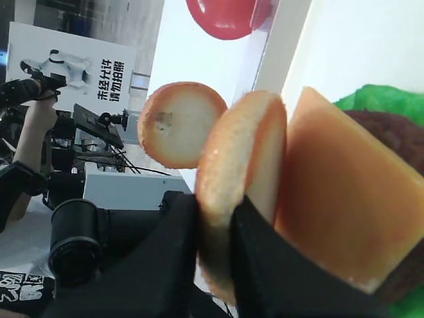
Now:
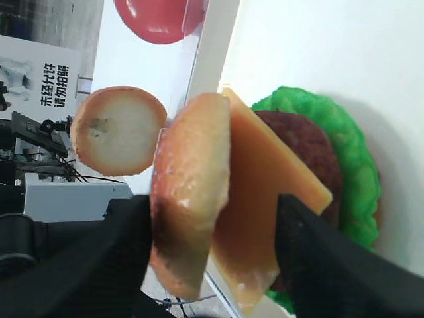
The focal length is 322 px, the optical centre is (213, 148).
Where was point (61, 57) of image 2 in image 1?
[117, 54]
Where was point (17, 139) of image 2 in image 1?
[78, 130]
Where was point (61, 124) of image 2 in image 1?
[117, 117]
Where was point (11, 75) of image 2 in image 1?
[73, 70]
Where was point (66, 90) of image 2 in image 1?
[121, 85]
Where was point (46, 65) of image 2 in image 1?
[104, 61]
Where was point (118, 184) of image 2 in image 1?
[168, 177]
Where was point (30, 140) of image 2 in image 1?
[90, 131]
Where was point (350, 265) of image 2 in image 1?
on the gripper
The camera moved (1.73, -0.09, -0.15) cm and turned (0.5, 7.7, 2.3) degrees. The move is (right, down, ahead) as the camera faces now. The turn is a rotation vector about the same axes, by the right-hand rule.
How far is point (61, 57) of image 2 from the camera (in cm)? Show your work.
Match in image 1: (117, 54)
Lens distortion: small
Without the rotation = (117, 54) rotated by (-0.5, -7.7, -2.3) degrees = (64, 57)
Disparity in x = 64 − 61 = 3 px, too small to triangulate
Depth ≈ 248.9 cm
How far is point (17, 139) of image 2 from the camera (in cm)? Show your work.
Match in image 1: (78, 130)
Lens distortion: small
Without the rotation = (78, 130) rotated by (-0.5, -7.7, -2.3) degrees = (23, 138)
Disparity in x = 23 − 17 = 6 px, too small to triangulate
Depth ≈ 133.7 cm
